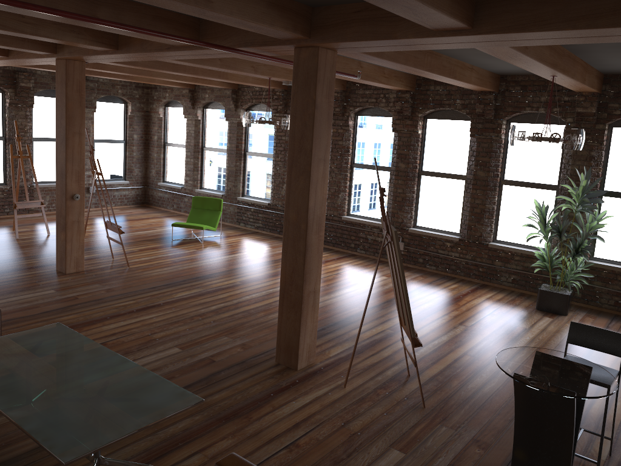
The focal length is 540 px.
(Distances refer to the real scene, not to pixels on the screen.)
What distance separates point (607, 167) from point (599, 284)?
1721 mm

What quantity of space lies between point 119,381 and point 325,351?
258 cm

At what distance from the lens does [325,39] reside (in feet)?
15.1

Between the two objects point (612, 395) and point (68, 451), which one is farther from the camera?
point (612, 395)

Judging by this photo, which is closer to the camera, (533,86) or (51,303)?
(51,303)

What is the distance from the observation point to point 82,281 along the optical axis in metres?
7.62

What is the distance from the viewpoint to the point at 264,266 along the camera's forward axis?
358 inches

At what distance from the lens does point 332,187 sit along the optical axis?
422 inches

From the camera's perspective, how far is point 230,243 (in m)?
10.7

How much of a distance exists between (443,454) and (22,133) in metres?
11.2

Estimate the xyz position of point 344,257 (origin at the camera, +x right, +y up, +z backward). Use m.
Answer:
(0.63, -0.93, -10.13)

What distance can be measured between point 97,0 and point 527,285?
721 cm

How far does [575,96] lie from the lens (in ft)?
25.8

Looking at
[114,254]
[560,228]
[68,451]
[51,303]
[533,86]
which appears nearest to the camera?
[68,451]

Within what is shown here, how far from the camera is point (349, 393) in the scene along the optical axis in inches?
192

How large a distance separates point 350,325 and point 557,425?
339 cm

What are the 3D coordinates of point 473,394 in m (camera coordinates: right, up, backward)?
(1.52, -1.74, -5.02)

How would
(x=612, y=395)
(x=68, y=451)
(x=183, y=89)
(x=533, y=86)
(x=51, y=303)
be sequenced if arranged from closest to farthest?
(x=68, y=451)
(x=612, y=395)
(x=51, y=303)
(x=533, y=86)
(x=183, y=89)

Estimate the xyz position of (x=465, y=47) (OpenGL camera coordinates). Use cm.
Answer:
(126, 130, -436)

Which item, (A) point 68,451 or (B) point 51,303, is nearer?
(A) point 68,451

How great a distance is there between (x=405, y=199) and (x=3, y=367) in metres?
7.23

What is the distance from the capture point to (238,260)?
30.7 ft

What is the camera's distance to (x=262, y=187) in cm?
1209
